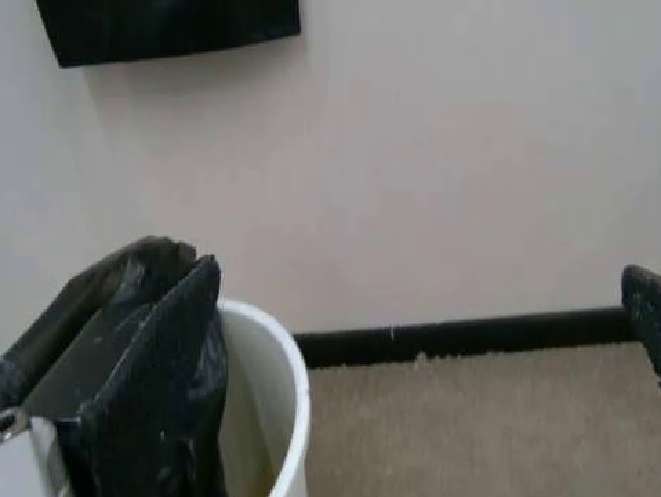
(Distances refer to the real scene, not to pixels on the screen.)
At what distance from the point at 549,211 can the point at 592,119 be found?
11.1 cm

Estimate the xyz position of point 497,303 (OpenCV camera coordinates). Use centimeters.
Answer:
(26.8, 6.5, 70.1)

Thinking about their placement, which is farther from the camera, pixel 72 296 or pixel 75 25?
pixel 75 25

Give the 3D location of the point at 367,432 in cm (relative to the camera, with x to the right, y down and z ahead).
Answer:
(5.5, 20.5, 66.0)

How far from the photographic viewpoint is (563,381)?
66.3 centimetres

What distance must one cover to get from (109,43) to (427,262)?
0.48 m

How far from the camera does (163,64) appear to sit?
60.7cm

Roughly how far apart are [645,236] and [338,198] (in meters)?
0.46

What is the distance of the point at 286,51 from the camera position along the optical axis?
58.7cm

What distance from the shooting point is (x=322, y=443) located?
0.66 meters

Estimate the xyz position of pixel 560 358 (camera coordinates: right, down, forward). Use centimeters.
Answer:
(37.3, 13.3, 69.5)

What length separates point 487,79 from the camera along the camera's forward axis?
576mm

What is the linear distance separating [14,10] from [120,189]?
0.20 m

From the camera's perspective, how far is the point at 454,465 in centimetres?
59.6

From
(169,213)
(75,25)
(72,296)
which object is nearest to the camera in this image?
(72,296)

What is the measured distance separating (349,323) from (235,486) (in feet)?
1.04

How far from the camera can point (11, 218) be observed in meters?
0.71

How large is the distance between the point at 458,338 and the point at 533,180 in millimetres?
225

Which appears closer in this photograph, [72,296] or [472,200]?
[72,296]

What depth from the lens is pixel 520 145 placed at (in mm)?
603

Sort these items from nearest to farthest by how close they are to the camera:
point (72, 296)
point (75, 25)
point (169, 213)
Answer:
point (72, 296)
point (75, 25)
point (169, 213)

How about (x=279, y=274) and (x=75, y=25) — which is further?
(x=279, y=274)

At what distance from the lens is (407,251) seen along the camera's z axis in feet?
2.23
